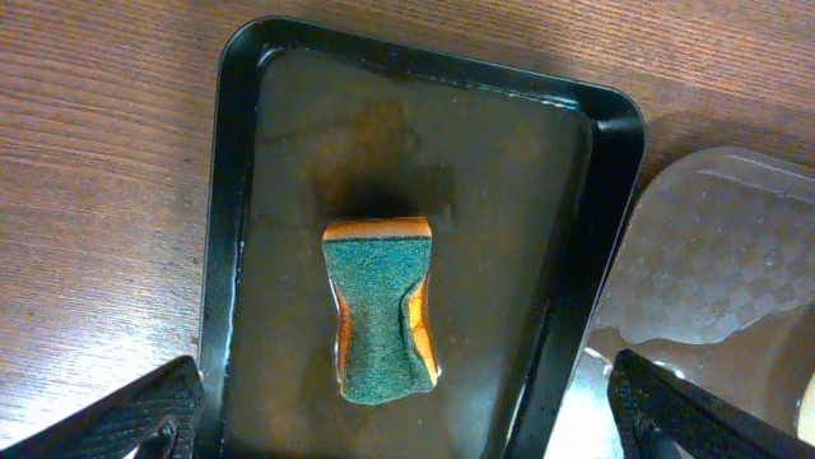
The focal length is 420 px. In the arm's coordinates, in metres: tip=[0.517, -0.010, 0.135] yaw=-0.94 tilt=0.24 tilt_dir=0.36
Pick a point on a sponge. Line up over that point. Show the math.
Sponge: at (380, 313)
Spot straight below the gripper: (392, 252)
Gap right in the image: about -0.006 m
Gap up in the image: about -0.033 m
Image right, in the arm's axes = (cos(yaw), sin(yaw)) = (cos(-0.94), sin(-0.94)) = (0.590, -0.808)
Image up, in the arm's axes = (-sin(yaw), cos(yaw)) = (0.808, 0.590)
Move = gap right * image right + gap up * image up = -0.006 * (0.590, -0.808) + (-0.033) * (0.808, 0.590) = (-0.030, -0.015) m
New position = tip + move = (0.517, -0.010) + (-0.030, -0.015) = (0.487, -0.025) m
Length of the move = sqrt((-0.030)^2 + (-0.015)^2) = 0.034 m
Lined up to begin with (within 0.02 m)? 0.034 >= 0.02, so no
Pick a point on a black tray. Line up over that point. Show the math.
Black tray: at (236, 191)
Spot straight below the gripper: (392, 252)
Gap right in the image: about -0.081 m
Gap up in the image: about 0.025 m
Image right, in the arm's axes = (cos(yaw), sin(yaw)) = (cos(-0.94), sin(-0.94)) = (0.590, -0.808)
Image up, in the arm's axes = (-sin(yaw), cos(yaw)) = (0.808, 0.590)
Move = gap right * image right + gap up * image up = -0.081 * (0.590, -0.808) + 0.025 * (0.808, 0.590) = (-0.028, 0.080) m
New position = tip + move = (0.517, -0.010) + (-0.028, 0.080) = (0.489, 0.070) m
Length of the move = sqrt((-0.028)^2 + 0.080^2) = 0.085 m
Lined up to begin with (within 0.02 m)? 0.085 >= 0.02, so no
